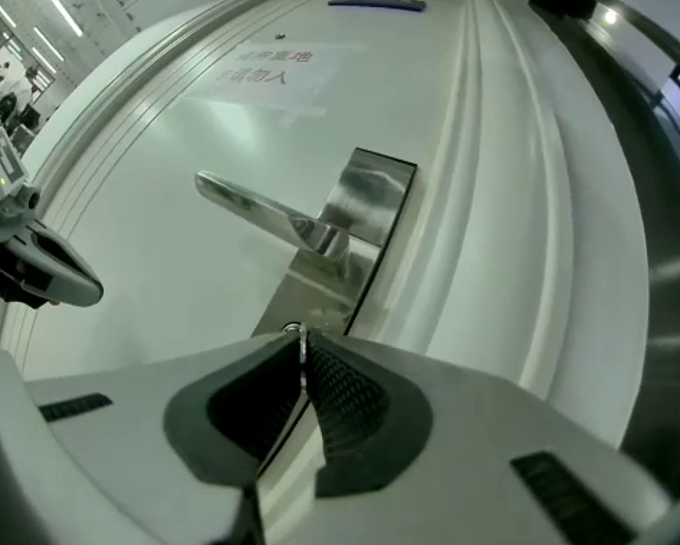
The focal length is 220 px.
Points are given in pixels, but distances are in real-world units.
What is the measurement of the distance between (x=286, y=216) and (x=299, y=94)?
0.870ft

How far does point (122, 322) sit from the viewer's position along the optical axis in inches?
7.42

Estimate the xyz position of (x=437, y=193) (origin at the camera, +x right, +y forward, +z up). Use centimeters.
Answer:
(9.2, 18.6, 6.9)

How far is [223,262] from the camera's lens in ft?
0.66

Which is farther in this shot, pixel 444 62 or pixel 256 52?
pixel 256 52

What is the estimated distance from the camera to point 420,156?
22.2 cm

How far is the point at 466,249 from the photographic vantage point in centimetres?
16.2

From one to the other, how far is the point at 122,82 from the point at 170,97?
1.027 ft

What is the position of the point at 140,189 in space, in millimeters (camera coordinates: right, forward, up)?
(-305, 232, 117)

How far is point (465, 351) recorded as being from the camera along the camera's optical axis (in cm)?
14.0

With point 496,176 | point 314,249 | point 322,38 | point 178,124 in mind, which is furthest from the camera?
point 322,38

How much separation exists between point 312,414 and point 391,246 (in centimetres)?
15.6

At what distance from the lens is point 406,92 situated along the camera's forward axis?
24.9cm

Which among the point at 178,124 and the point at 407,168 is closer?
the point at 407,168

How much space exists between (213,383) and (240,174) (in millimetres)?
239

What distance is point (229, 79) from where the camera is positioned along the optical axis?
0.28 metres

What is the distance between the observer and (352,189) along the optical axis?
21.1 centimetres

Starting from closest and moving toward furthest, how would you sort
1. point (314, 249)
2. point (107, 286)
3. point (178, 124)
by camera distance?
point (314, 249) → point (107, 286) → point (178, 124)

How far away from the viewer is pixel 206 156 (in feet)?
0.78

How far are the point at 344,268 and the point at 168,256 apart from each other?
0.20m

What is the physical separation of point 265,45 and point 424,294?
0.60 meters

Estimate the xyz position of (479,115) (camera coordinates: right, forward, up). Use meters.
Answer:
(0.169, 0.193, 0.169)
